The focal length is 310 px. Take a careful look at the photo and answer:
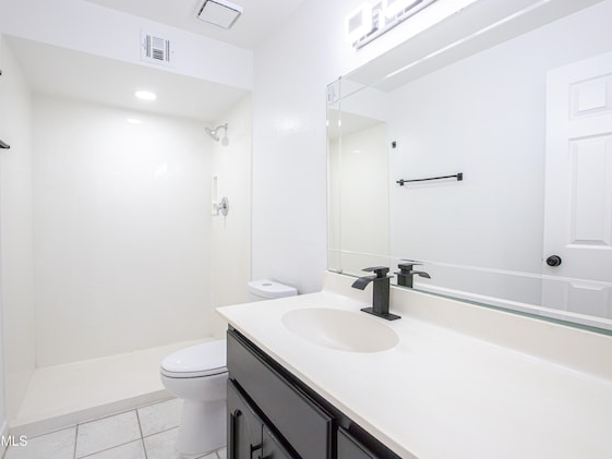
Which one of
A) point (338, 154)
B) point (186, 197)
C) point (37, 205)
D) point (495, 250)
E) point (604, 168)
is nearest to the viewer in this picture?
point (604, 168)

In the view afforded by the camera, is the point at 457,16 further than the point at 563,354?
Yes

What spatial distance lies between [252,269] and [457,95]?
172 centimetres

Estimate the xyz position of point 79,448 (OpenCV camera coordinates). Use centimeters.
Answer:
(-119, 115, 161)

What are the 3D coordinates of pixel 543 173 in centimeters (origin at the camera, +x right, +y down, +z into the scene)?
(65, -15, 87)

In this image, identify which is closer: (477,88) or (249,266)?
(477,88)

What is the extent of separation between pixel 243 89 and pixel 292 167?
86 cm

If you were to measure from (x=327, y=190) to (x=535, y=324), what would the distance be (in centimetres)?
103

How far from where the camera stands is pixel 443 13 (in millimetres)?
1085

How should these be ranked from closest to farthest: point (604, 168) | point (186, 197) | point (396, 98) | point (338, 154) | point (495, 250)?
point (604, 168), point (495, 250), point (396, 98), point (338, 154), point (186, 197)

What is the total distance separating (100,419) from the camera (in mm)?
1855

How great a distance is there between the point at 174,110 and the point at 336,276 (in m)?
2.14

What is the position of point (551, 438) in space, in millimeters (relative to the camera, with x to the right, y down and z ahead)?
(393, 336, 511)

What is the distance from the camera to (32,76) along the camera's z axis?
201cm

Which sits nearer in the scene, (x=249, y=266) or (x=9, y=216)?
(x=9, y=216)

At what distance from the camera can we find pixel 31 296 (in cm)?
220

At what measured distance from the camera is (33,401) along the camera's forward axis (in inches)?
74.2

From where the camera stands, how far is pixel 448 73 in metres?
1.11

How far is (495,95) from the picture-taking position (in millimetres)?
975

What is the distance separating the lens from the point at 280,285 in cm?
191

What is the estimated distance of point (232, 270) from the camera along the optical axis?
2.67 meters

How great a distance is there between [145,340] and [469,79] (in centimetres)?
300

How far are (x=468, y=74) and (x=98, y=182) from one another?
269 cm
